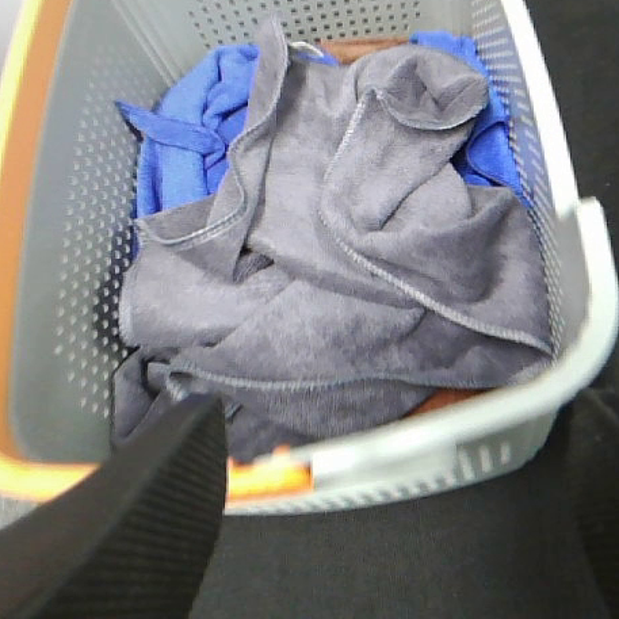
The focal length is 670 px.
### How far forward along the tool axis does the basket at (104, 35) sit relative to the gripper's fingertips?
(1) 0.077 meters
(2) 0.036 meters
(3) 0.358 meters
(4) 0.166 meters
3

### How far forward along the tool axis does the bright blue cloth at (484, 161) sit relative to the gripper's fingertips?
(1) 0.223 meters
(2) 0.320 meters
2

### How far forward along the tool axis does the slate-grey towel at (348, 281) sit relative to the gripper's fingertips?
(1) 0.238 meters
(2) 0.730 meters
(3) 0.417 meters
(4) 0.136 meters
1

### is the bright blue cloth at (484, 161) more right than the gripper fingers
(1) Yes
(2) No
1

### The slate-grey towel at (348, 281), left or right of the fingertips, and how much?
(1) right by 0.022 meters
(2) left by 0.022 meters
2

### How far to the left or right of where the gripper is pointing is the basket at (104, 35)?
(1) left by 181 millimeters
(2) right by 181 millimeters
1

